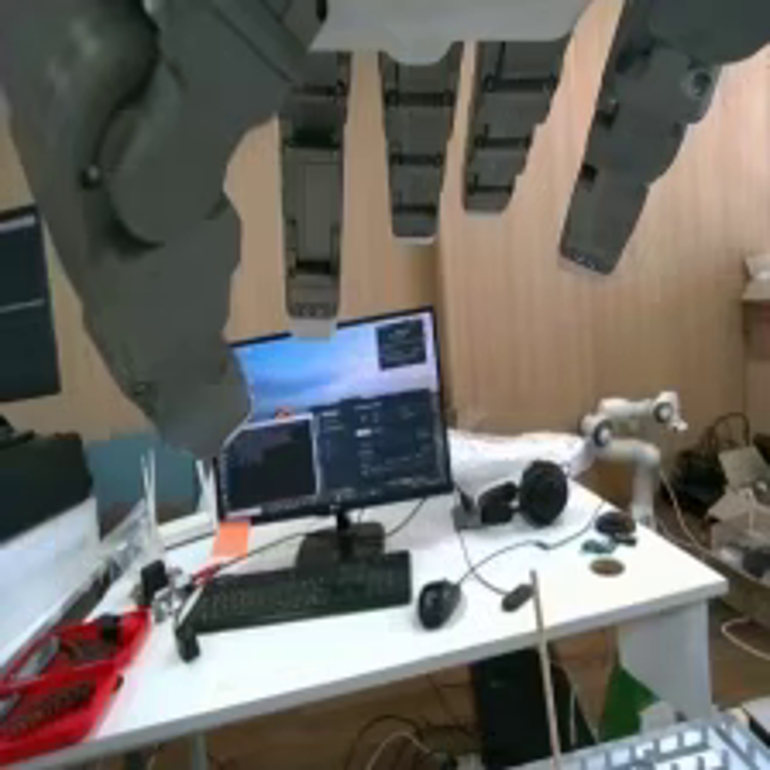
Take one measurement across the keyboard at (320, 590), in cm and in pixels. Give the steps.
Actual size ≈ 43.2 cm
Opposite edges: (192, 608), (410, 578)
Size in pixels = √((410 - 192)² + (608 - 578)²) = 220 px
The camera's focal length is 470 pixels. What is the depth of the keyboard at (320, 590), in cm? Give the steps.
Distance from the camera = focal length × actual size / size in pixels = 470 × 43.2 / 220 = 92.3 cm
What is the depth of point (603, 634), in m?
1.891
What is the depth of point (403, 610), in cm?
83.5
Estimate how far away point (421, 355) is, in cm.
106.3
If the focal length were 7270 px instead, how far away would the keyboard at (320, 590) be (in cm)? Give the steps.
Distance from the camera = focal length × actual size / size in pixels = 7270 × 43.2 / 220 = 1427.6 cm
